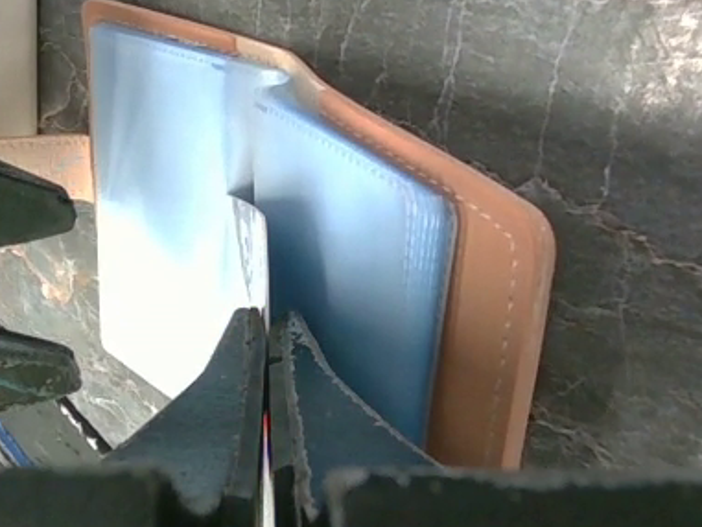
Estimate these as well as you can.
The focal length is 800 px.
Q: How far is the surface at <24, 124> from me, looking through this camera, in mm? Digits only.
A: 242
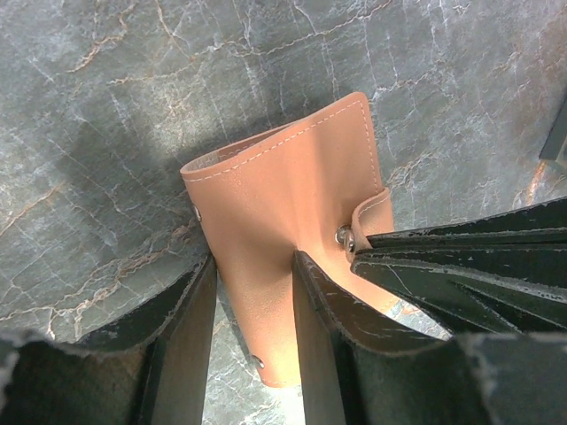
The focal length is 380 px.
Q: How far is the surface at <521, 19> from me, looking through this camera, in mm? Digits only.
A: 195
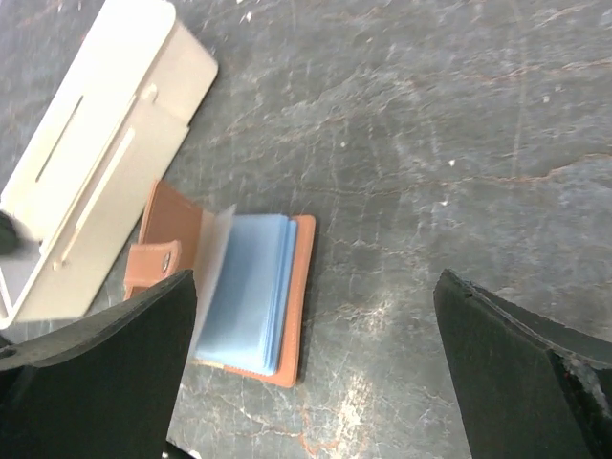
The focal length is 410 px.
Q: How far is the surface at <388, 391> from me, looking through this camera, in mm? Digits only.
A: 221
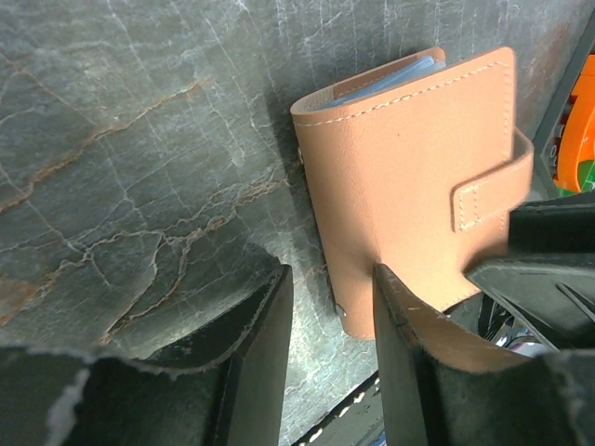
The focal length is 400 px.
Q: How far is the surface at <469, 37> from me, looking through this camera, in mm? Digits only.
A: 179
